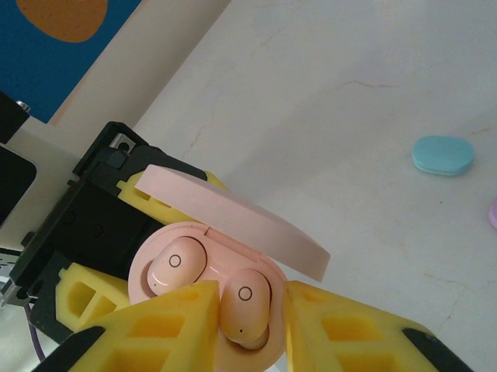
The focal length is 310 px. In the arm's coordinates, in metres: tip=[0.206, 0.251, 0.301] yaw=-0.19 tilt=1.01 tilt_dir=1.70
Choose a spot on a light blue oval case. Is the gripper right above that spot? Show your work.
Light blue oval case: at (442, 155)
Where the gripper would land: (251, 295)
Offset right in the image ≈ 0.105 m
Offset up in the image ≈ 0.172 m
Image right, in the arm's axes = (cos(yaw), sin(yaw)) = (cos(-0.19), sin(-0.19)) = (0.982, -0.189)
Image up, in the arm's axes = (-sin(yaw), cos(yaw)) = (0.189, 0.982)
Move = offset right × image right + offset up × image up = 0.105 × (0.982, -0.189) + 0.172 × (0.189, 0.982) = (0.136, 0.149) m
Goal = tip + move = (0.206, 0.251) + (0.136, 0.149) = (0.342, 0.400) m
Length of the move = √(0.136² + 0.149²) = 0.202 m
Lined up (within 0.02 m)? 0.202 ≥ 0.02, so no
